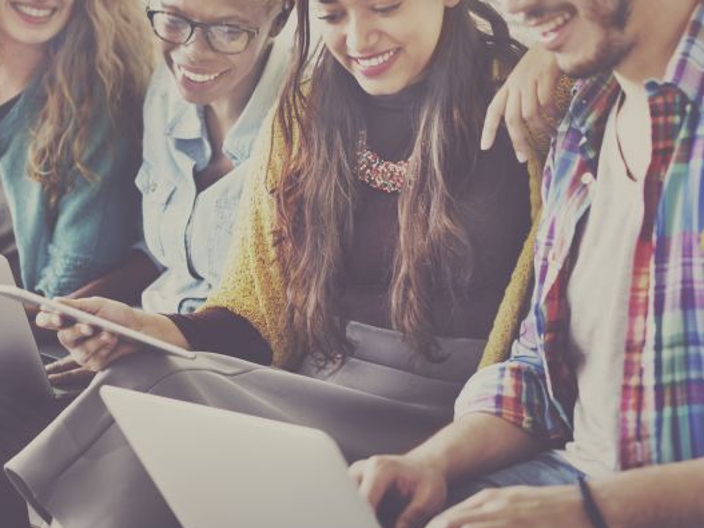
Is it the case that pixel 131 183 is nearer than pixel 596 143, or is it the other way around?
pixel 596 143

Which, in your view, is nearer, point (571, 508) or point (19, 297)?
point (571, 508)

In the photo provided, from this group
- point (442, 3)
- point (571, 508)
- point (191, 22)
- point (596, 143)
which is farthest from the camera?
point (191, 22)

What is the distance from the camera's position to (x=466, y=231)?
1.27m

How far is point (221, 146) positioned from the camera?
5.48 ft

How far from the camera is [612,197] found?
104 cm

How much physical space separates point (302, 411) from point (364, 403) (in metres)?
0.08

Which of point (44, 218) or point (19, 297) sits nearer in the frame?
point (19, 297)

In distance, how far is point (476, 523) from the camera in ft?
2.91

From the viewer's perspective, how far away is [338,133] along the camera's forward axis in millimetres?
1378

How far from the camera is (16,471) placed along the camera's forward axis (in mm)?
1144

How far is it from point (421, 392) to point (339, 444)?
0.50 feet

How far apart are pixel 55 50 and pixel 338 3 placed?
0.77 m

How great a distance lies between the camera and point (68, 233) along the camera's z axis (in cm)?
179

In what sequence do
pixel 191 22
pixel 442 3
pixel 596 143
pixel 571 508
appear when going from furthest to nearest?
pixel 191 22 → pixel 442 3 → pixel 596 143 → pixel 571 508

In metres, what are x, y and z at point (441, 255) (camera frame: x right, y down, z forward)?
(0.11, -0.01, 1.27)

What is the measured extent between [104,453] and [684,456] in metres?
0.61

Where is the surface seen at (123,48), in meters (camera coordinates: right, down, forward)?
(-0.41, -0.39, 1.83)

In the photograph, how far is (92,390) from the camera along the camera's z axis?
1161mm

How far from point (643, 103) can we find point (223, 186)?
77cm

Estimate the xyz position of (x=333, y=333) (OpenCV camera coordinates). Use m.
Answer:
(-0.03, 0.09, 1.37)

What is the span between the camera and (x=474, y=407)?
111 cm

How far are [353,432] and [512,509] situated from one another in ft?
1.14
